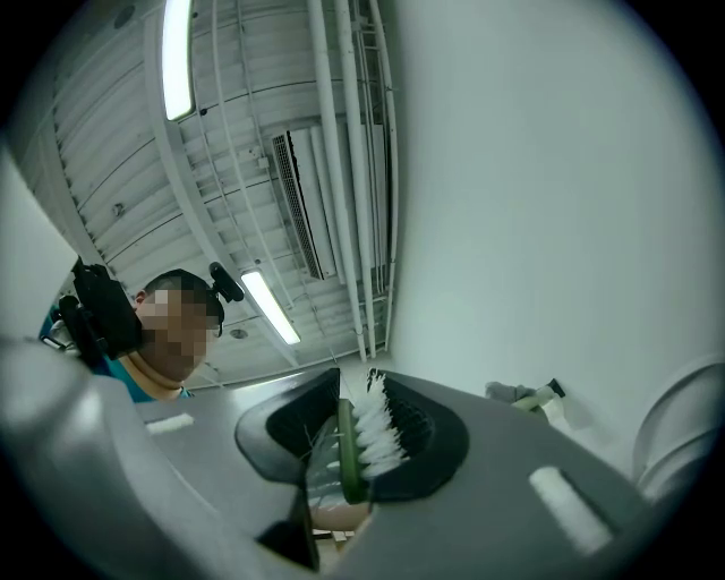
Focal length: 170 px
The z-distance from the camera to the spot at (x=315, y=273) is 165.2cm.
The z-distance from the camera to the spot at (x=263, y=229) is 142.8cm.
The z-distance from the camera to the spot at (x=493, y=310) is 71.3cm.
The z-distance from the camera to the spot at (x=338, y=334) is 269.1cm.
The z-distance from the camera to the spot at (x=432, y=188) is 90.5cm.
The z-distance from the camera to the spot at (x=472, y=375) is 92.9cm.
